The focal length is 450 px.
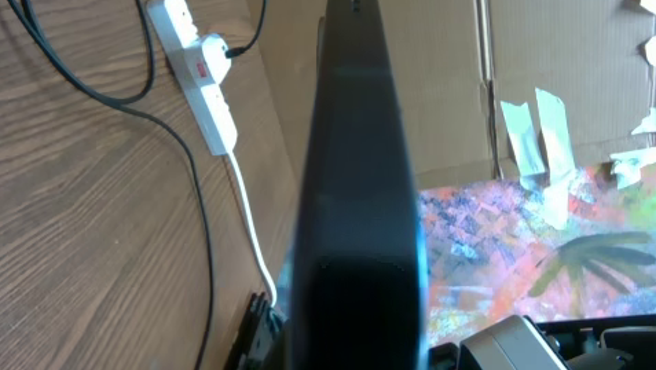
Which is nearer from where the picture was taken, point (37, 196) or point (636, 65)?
point (37, 196)

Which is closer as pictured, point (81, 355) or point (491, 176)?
point (81, 355)

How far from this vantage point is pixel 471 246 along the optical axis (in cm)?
105.6

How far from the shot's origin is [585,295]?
1070 millimetres

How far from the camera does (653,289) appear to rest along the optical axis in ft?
3.417

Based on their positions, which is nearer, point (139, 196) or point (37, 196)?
point (37, 196)

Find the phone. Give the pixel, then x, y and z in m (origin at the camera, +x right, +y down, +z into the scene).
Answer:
[358,211], at (0.004, 0.003, 0.057)

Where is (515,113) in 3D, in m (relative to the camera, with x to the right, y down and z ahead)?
(0.376, -0.144, 0.905)

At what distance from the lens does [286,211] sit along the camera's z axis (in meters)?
0.908

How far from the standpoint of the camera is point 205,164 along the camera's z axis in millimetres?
573

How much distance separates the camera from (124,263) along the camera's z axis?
384 millimetres

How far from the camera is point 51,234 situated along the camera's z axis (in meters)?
0.311

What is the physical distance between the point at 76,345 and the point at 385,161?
13.27 inches

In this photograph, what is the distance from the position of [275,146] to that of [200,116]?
0.347 m

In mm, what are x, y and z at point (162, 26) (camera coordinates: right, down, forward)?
(-186, -178, 496)

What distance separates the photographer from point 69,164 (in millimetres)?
338

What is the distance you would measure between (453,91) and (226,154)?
499mm

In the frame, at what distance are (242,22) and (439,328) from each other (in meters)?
0.889
